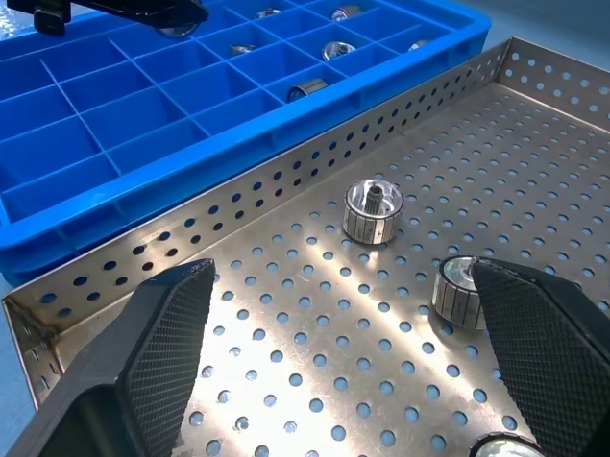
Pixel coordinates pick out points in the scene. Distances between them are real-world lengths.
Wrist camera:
As the crow flies, pixel [272, 26] to pixel [418, 279] is 29.3 cm.
How much farther pixel [253, 76] is than pixel [428, 188] from the camera: 5.3 cm.
Pixel [418, 279] has a depth from the camera of 23.1 cm.
Behind pixel [302, 141], at a greater camera distance, sits pixel [272, 26], by 11.5 cm.
